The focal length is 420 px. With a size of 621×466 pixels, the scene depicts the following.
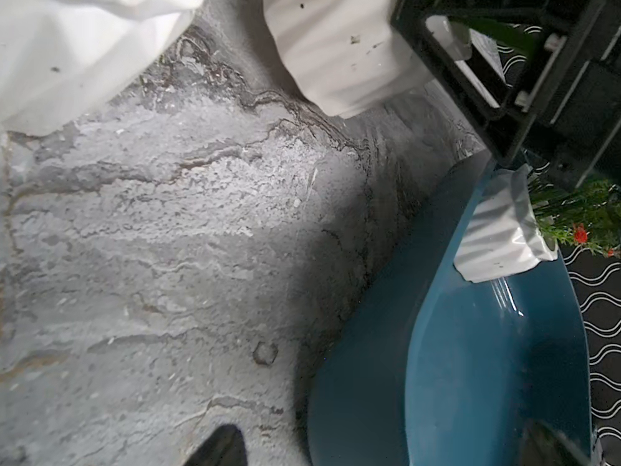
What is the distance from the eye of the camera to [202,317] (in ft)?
0.61

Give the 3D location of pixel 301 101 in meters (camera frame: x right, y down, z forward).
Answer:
(-0.004, -0.077, 0.265)

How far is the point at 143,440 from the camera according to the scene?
0.522 feet

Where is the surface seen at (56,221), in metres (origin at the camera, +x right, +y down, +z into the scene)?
(-0.081, -0.004, 0.155)

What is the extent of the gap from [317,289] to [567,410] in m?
0.27

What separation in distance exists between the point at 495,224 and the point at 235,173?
159 millimetres

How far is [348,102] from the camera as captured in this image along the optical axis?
245 millimetres

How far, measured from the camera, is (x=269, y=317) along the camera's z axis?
21.0cm

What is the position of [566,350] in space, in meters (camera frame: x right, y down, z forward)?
(0.266, 0.115, 0.398)

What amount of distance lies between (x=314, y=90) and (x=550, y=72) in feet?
0.42

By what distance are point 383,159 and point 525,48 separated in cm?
15.1

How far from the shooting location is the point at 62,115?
143mm

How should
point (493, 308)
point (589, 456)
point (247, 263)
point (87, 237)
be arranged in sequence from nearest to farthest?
1. point (87, 237)
2. point (247, 263)
3. point (589, 456)
4. point (493, 308)

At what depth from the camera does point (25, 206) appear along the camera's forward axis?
0.15m

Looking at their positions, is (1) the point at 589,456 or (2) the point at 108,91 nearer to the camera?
(2) the point at 108,91

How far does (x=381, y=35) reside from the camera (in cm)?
20.7

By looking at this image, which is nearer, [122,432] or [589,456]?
[122,432]

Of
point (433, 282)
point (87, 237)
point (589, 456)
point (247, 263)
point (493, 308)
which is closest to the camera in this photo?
point (87, 237)

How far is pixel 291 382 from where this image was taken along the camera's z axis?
0.21 metres

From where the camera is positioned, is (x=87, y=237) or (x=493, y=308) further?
(x=493, y=308)

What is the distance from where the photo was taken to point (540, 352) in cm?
41.2

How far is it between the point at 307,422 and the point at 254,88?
6.39 inches
